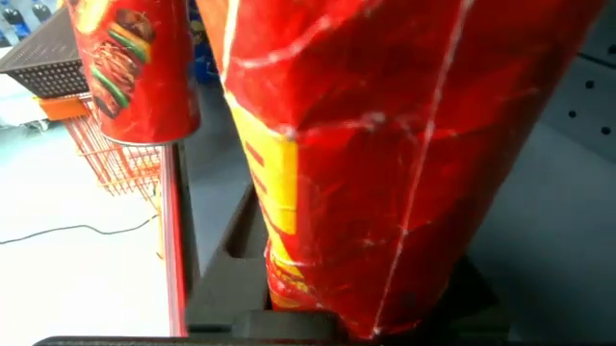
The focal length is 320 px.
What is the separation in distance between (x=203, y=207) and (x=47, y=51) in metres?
0.70

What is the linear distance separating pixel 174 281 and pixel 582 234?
0.805 feet

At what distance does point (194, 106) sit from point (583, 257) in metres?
0.26

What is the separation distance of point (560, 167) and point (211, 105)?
30.2 centimetres

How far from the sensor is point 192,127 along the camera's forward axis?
0.707 feet

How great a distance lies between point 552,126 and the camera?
0.24 metres

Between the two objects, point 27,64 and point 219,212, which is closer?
point 219,212

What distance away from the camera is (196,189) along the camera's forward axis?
231 millimetres

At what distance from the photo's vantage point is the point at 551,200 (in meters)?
0.21

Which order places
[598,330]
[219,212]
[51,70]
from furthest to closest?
[51,70]
[219,212]
[598,330]

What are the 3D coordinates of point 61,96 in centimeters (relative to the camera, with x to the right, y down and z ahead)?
(-49.5, -15.2, 63.6)

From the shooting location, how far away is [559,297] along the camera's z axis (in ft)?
0.55

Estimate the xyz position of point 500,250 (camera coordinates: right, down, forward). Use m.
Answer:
(0.115, 0.046, 0.189)

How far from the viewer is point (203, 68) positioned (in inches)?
13.49

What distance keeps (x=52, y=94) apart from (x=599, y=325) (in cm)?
83.5

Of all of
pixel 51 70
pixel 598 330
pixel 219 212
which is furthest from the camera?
pixel 51 70

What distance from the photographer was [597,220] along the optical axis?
0.20 meters

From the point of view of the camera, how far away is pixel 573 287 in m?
0.17

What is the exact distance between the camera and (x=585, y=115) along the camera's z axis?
0.22 m

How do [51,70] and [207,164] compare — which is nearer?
[207,164]

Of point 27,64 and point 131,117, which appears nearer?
point 131,117

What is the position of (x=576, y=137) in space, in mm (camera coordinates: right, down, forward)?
(193, -25, 229)

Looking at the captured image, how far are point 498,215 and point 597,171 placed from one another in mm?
91
